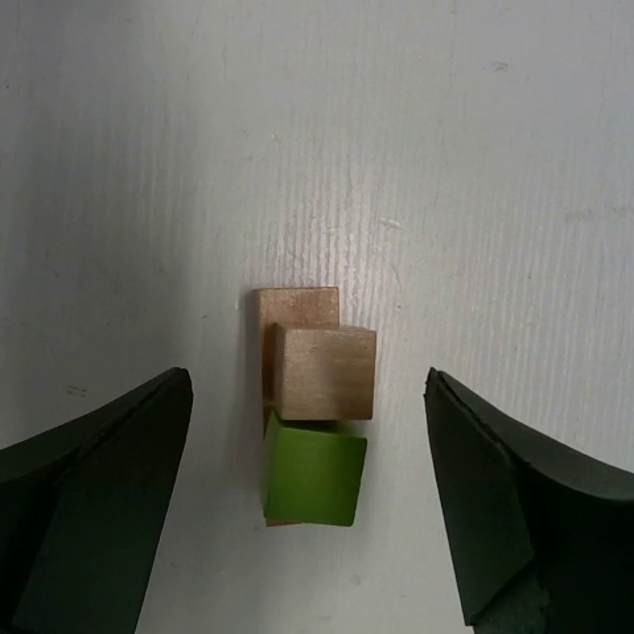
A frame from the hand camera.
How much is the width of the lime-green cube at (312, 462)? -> 2.6 centimeters
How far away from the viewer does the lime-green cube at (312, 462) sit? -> 13.7 centimeters
